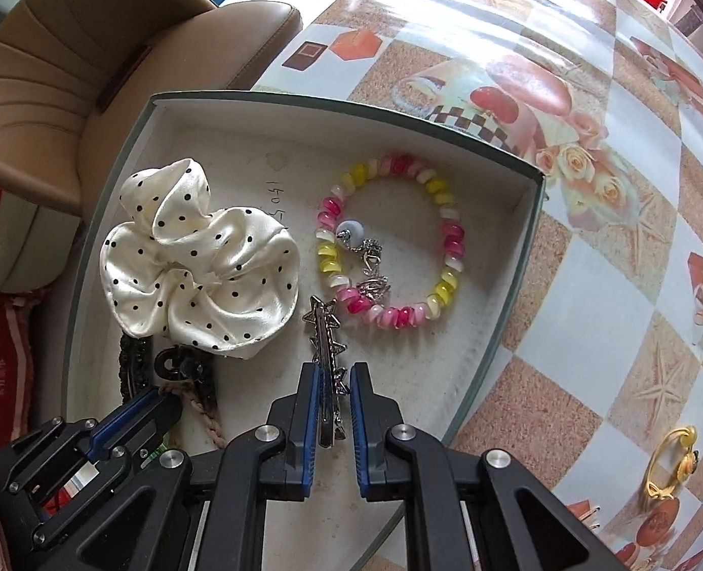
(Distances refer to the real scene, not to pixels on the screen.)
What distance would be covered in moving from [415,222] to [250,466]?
10.5cm

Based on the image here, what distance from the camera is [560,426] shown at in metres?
0.107

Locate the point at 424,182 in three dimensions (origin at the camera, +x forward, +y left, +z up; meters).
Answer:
(0.121, -0.030, 0.042)

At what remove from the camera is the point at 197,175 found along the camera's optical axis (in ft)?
0.329

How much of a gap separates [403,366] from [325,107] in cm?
10.8

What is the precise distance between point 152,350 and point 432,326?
149 millimetres

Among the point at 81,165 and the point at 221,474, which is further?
the point at 81,165

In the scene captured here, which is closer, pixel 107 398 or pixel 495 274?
pixel 495 274

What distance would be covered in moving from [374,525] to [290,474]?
0.307ft

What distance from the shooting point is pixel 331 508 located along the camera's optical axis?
0.123 metres

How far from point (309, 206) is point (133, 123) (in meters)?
0.437

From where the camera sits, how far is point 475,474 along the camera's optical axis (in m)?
0.065

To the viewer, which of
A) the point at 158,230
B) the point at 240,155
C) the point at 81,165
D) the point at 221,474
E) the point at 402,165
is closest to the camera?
the point at 221,474

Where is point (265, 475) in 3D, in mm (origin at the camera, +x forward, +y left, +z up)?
(63, 20, -46)

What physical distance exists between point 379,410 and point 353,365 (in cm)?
2.8

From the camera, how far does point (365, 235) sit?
0.127 meters

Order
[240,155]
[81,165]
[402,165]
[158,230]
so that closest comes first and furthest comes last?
[158,230], [402,165], [240,155], [81,165]

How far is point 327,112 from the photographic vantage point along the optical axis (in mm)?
110

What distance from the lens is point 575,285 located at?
0.368 ft

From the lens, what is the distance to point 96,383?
158 mm

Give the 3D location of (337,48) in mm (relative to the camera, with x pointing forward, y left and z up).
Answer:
(146, 6, 141)

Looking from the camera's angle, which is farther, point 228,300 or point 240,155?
point 240,155

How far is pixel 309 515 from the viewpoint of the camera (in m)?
0.124
